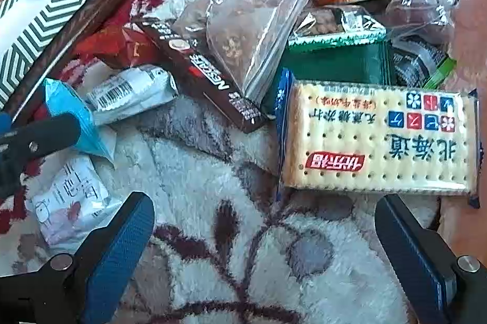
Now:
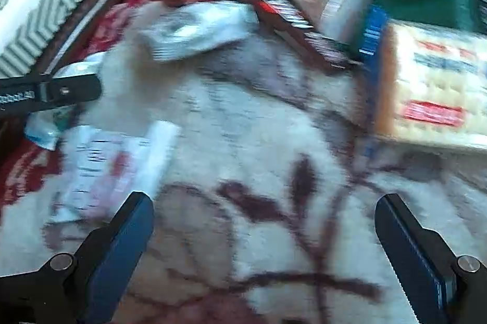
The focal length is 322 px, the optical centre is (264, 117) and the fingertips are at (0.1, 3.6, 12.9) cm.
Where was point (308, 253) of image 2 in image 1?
[232, 285]
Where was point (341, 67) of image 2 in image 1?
[257, 123]
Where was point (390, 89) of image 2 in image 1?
[294, 143]
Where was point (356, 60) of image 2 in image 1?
[272, 115]
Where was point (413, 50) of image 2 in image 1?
[314, 107]
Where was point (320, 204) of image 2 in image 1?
[241, 243]
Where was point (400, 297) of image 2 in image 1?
[318, 322]
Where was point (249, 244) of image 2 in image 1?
[183, 278]
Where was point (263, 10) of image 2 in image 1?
[192, 74]
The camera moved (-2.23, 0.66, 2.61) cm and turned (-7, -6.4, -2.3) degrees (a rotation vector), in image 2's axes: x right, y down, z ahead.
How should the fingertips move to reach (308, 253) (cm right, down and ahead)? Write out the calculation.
Same point in image 1: (232, 285)
Lens distortion: too large to triangulate
Depth by eye ≈ 13.7 cm
Right of the camera ≈ 2.0 cm
Down from the camera ≈ 6.2 cm
Offset = (right, down, depth) − fingertips = (2.0, 6.2, 13.7) − (0.1, 3.6, 12.9) = (1.9, 2.6, 0.8) cm
Would the fingertips close on that exact spot? no
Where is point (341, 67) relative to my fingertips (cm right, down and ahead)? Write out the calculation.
Same point in image 1: (257, 123)
Lens distortion: small
Without the rotation = (257, 123) rotated by (7, 6.4, 2.3) degrees = (294, 84)
Parallax in x = 294 − 341 = -47 px
Pixels from centre = 294 − 264 = 30 px
Depth = (focal length × move right − pixels from centre × move ahead) / parallax = (322 × (-2.23) − 30 × 2.61) / (-47) = (-718.06 − 78.3) / (-47) = -796.36 / (-47) = 16.9 cm
Right of the camera = (x − centre x) × depth / focal length = (341 − 264) × 16.9 / 322 = 4.0 cm
Down from the camera = (y − centre y) × depth / focal length = (67 − 117) × 16.9 / 322 = -2.6 cm
Offset = (right, down, depth) − fingertips = (4.0, -2.6, 16.9) − (0.1, 3.6, 12.9) = (3.9, -6.2, 4.0) cm
Would the fingertips close on that exact spot? no
